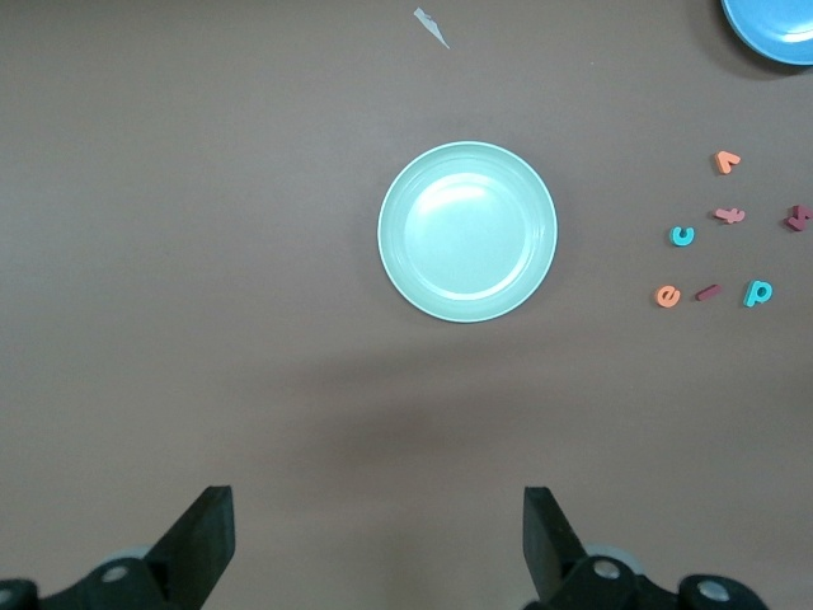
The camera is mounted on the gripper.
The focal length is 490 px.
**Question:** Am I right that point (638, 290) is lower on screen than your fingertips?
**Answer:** nope

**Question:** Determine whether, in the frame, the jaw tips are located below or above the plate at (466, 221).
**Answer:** below

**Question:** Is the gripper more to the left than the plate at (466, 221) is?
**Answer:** yep

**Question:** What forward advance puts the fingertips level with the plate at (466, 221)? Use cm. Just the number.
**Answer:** 40.8

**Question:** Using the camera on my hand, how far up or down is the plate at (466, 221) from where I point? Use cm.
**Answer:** up by 12.8

